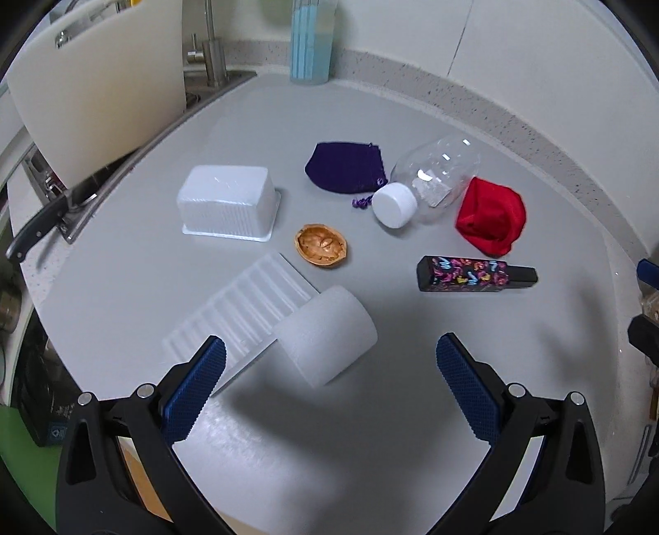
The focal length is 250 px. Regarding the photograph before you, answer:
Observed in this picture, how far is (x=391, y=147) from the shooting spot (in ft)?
0.84

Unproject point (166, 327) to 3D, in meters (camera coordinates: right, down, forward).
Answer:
(-0.117, 0.044, 0.151)

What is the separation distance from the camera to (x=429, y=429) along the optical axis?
13.6 cm

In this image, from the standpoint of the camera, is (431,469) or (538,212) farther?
(538,212)

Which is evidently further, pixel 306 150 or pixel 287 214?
pixel 306 150

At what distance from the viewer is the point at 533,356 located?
6.37 inches

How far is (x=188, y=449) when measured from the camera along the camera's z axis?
0.377 feet

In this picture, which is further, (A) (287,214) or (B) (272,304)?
(A) (287,214)

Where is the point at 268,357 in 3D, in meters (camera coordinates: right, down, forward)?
(-0.038, 0.058, 0.151)

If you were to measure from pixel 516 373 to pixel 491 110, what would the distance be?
365 mm

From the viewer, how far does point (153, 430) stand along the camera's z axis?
0.05m

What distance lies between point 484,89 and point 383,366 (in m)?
0.41

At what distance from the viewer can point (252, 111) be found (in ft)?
0.90

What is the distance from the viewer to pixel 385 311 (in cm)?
17.3

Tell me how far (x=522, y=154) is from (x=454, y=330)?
354mm

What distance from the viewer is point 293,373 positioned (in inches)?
5.85

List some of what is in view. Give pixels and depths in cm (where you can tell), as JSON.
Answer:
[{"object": "upturned white tub", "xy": [226, 202], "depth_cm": 16.0}, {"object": "black-handled knife", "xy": [41, 224]}, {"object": "patterned black stick", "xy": [473, 273], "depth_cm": 16.8}, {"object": "walnut shell", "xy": [323, 245], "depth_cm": 18.4}, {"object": "grey counter", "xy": [329, 452], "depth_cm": 12.7}, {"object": "white foam cylinder", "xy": [327, 336], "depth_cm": 13.2}]

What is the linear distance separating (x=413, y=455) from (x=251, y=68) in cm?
58.7
